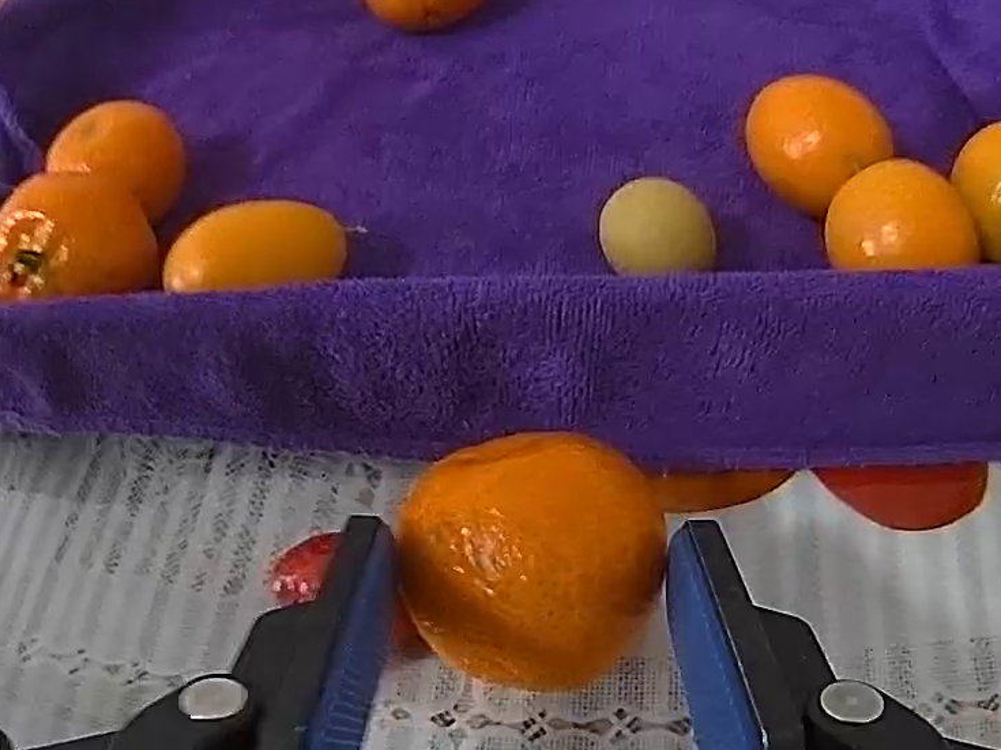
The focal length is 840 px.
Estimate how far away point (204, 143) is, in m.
0.242
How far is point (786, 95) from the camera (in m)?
0.176
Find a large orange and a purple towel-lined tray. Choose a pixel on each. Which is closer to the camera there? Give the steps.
Large orange: pixel (531, 560), depth: about 11.1 cm
Purple towel-lined tray: pixel (515, 354), depth: about 14.6 cm
Comparison: 11.1 < 14.6
Closer: large orange
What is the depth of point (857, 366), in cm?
13.7
